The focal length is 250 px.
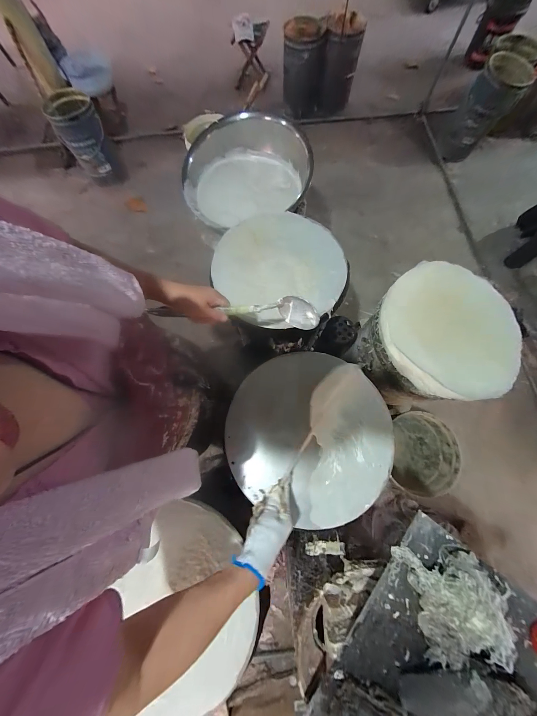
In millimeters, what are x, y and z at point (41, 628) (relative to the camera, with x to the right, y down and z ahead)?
(-168, 201, 183)

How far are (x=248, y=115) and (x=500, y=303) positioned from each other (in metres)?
1.164

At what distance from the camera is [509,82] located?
1525 millimetres

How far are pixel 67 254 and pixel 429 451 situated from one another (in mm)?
1317

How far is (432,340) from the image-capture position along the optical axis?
0.704 metres

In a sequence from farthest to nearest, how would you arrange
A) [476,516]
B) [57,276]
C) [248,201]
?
[476,516] > [248,201] > [57,276]

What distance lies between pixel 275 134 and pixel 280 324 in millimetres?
899

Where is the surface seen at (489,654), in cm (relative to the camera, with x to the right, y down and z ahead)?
(40.8, 54.7, 45.5)

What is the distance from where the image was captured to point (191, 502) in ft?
1.816

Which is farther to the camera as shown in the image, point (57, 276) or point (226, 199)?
point (226, 199)

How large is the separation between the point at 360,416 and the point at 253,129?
1236 millimetres

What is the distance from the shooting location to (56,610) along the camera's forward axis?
0.616 feet

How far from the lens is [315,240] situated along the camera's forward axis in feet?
2.425

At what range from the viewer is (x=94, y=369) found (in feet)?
0.758

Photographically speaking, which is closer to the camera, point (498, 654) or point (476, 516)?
point (498, 654)

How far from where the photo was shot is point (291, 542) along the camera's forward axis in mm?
927

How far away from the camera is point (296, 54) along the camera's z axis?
177.1 centimetres

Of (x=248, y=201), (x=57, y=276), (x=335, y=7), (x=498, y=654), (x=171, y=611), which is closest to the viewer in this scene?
(x=57, y=276)

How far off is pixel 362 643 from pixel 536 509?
148.1 centimetres

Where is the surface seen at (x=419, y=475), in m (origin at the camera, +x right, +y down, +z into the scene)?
(0.663, 0.518, 1.083)

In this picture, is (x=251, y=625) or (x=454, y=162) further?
(x=454, y=162)

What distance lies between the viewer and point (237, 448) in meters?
0.581

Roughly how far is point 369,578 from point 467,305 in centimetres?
77.1
